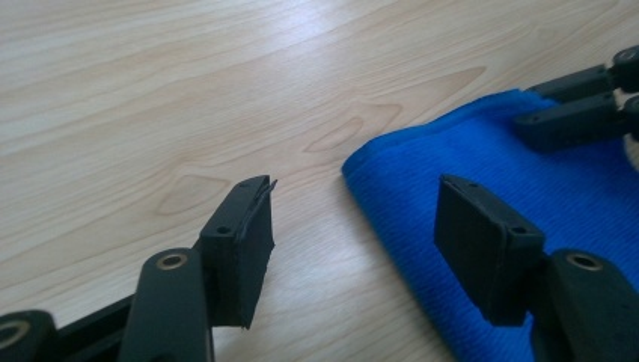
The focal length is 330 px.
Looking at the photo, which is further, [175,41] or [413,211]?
[175,41]

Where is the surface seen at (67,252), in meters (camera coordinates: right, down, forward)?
(-0.093, 0.026, 0.119)

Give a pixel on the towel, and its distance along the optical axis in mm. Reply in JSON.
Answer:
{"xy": [573, 187], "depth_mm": 161}

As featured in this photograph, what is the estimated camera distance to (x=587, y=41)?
235 millimetres

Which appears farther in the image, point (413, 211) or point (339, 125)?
point (339, 125)

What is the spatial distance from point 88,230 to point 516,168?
19.0 cm

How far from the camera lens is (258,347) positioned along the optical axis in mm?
114

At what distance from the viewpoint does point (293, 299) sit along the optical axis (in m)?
0.12

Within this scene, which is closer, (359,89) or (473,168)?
(473,168)

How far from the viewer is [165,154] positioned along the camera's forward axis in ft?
0.47

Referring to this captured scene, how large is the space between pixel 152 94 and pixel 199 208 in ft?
0.22

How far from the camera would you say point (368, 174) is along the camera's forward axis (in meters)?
0.13

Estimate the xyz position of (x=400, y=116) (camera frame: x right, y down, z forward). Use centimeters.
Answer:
(4.3, -3.4, 17.4)

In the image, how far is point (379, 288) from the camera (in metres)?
0.13

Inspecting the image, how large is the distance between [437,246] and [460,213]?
0.053ft

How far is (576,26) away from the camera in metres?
0.24

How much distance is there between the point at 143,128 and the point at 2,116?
0.06 metres

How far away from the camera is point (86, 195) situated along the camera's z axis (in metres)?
0.13
